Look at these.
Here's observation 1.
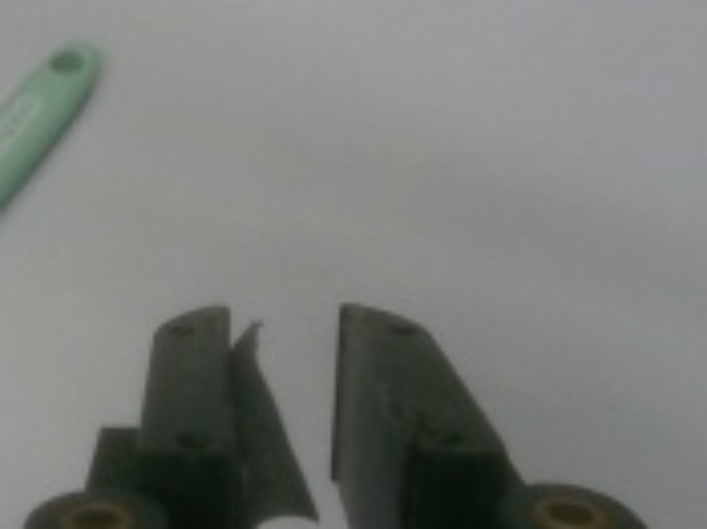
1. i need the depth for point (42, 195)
Approximately 19.3 centimeters
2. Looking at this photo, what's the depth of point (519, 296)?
Approximately 19.2 centimeters
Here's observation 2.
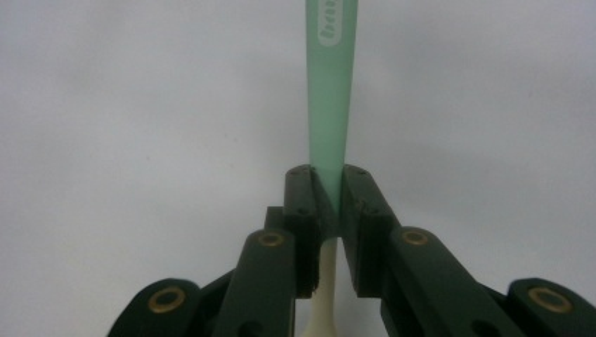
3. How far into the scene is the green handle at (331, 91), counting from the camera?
Approximately 8.2 centimeters
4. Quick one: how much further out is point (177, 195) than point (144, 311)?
Approximately 11.5 centimeters
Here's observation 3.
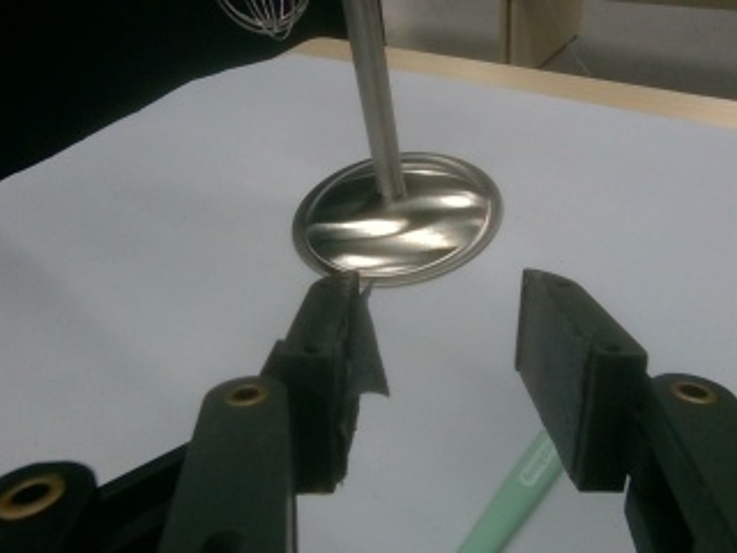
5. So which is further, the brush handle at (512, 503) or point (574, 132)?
Point (574, 132)
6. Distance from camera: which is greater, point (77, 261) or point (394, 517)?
Point (77, 261)
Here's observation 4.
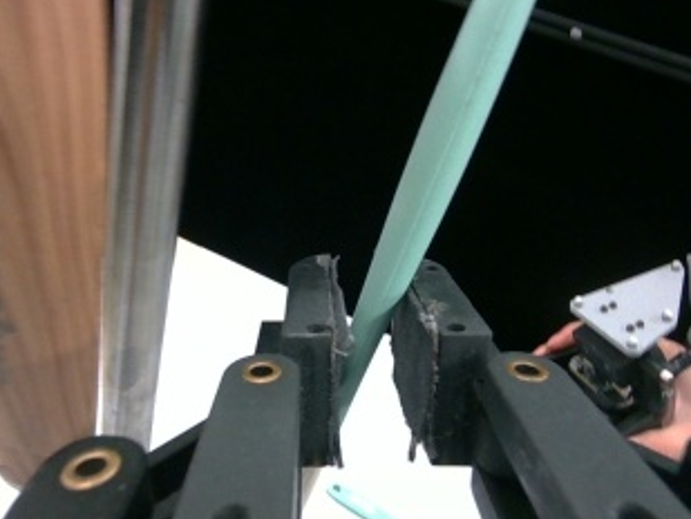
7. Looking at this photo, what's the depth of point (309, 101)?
Approximately 118.4 centimeters
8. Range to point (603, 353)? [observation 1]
Approximately 18.7 centimeters
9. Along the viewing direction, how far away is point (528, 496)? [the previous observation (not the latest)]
Approximately 20.1 centimeters
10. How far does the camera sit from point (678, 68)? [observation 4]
Approximately 96.1 centimeters
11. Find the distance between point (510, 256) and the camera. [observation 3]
Approximately 30.5 centimeters
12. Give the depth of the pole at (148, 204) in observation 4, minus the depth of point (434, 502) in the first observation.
3.9 centimeters
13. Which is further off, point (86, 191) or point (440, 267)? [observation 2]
Point (86, 191)
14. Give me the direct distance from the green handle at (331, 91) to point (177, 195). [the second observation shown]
Approximately 12.1 centimeters
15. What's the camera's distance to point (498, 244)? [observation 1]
Approximately 19.8 centimeters
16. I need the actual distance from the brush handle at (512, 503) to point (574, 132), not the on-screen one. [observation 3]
Approximately 29.8 centimeters
